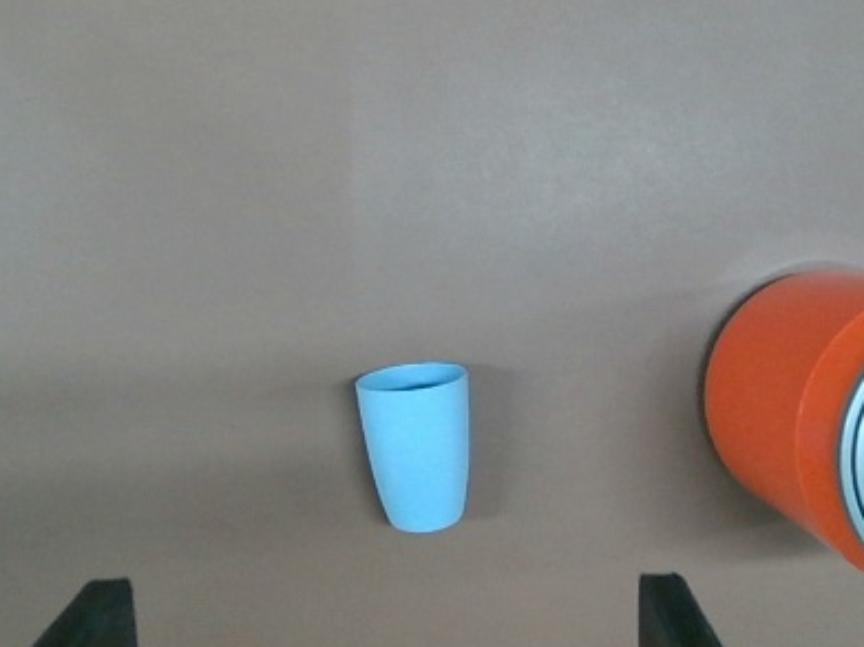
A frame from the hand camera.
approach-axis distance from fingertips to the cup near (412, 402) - 15.9 in
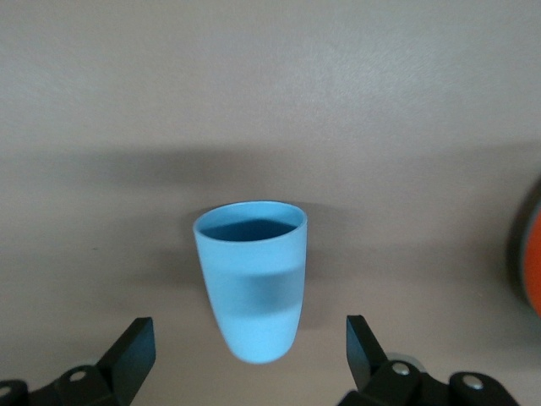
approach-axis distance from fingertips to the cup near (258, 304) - 2.2 in
